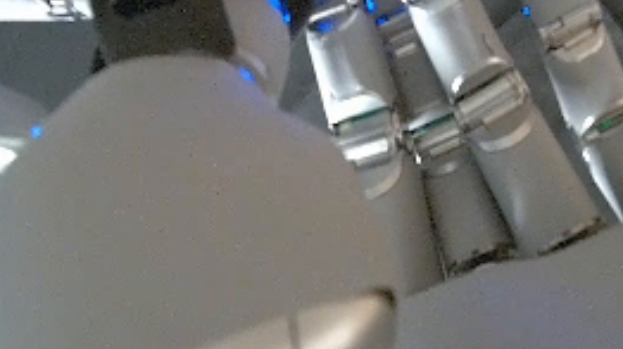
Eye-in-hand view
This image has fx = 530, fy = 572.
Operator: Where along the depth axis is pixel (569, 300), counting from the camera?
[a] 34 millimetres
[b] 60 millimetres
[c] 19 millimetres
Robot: b
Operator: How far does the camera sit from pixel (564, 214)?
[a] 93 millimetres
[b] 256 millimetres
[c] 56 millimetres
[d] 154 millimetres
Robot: a
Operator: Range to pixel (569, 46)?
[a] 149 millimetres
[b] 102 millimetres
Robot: b
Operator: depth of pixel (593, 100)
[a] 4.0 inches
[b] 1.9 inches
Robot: a
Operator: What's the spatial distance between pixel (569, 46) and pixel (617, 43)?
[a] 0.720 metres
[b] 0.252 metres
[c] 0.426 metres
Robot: c
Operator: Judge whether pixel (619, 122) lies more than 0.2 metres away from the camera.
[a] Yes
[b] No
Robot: b
